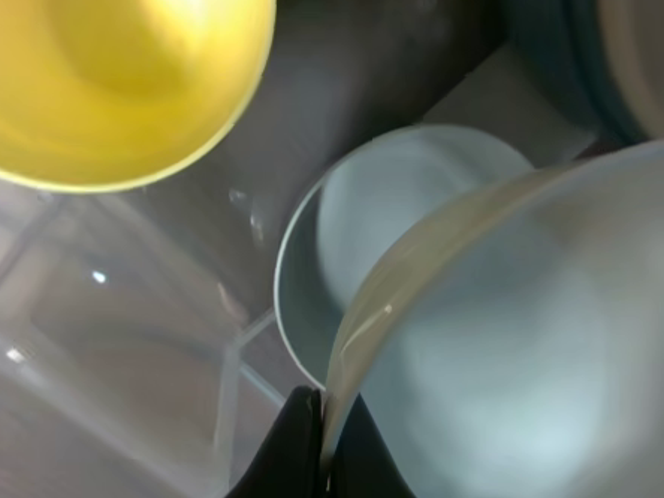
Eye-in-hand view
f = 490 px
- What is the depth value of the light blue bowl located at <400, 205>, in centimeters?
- Around 22.3 cm.
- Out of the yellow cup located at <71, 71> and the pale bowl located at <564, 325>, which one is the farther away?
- The yellow cup is deeper.
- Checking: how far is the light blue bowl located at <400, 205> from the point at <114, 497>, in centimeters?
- Straight line: 21.6 cm.
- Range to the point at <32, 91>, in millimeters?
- It's roughly 123 mm from the lens.
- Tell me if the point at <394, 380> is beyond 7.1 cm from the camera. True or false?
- true
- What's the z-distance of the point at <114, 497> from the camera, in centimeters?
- Approximately 25.7 cm.
